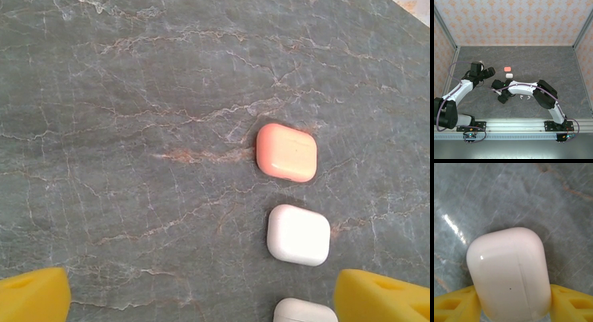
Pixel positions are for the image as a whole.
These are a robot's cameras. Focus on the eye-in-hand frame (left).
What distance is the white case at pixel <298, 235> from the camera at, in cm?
That's 25.1 cm.
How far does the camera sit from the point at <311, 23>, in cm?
35.1 cm or so.
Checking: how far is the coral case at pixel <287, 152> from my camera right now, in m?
0.263 m.
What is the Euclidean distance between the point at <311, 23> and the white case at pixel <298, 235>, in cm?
23.5 cm or so.
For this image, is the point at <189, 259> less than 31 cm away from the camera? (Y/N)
Y
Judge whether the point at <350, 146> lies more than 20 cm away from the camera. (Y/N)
Y
